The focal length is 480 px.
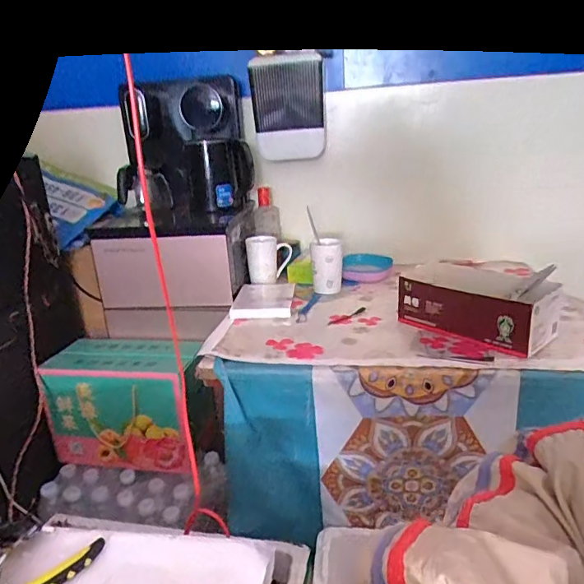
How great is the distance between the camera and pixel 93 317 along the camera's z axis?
3.612ft

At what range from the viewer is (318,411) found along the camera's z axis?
0.804 m

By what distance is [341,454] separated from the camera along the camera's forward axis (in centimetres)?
81.7

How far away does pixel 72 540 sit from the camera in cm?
49.7

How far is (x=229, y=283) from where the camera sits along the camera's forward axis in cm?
105.1

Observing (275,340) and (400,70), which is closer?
(275,340)

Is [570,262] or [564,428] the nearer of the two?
[564,428]

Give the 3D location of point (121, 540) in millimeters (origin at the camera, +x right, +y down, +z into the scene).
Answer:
(-177, 258, 497)

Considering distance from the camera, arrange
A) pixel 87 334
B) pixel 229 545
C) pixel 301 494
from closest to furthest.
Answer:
pixel 229 545
pixel 301 494
pixel 87 334

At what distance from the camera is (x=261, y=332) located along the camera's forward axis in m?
0.923

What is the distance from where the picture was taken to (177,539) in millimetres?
490

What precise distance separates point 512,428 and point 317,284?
0.504m

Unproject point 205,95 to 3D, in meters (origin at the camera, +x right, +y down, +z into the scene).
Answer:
(-0.198, -0.448, 1.092)

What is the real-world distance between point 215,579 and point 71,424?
698mm

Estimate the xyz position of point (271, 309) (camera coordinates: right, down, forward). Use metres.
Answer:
(-0.042, 0.037, 0.991)

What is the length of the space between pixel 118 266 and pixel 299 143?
49.3cm

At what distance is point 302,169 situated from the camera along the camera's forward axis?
119.3 cm

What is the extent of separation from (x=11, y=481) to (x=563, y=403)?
0.997m

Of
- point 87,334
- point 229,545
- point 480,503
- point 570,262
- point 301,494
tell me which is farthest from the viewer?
point 570,262

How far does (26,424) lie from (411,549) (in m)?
0.936

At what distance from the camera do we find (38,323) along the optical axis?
0.987m

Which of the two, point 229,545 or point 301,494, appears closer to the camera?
point 229,545

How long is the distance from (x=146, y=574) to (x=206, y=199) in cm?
82.0
